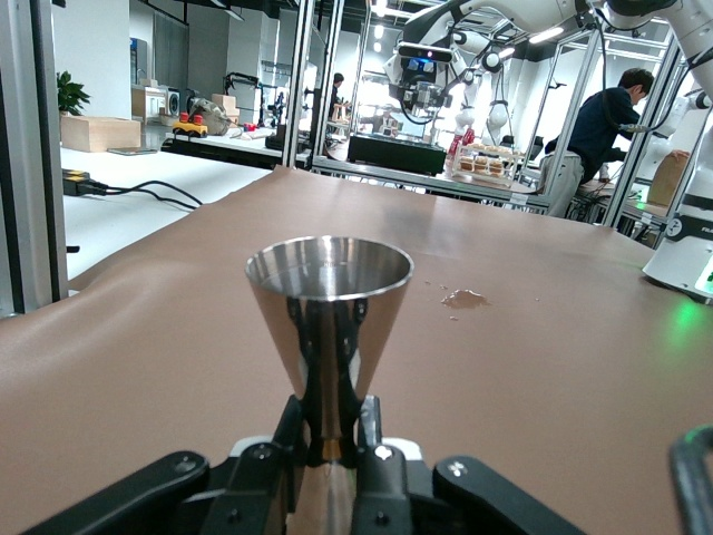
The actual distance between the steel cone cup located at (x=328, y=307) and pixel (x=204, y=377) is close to 29.8 cm.
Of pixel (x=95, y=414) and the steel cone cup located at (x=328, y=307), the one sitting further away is pixel (x=95, y=414).
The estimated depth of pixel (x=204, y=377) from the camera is 36.4 cm.
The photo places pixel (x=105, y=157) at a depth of 126.0 cm.
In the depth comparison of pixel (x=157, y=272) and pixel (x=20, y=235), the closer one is pixel (x=20, y=235).
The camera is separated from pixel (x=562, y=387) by 44.7 cm.
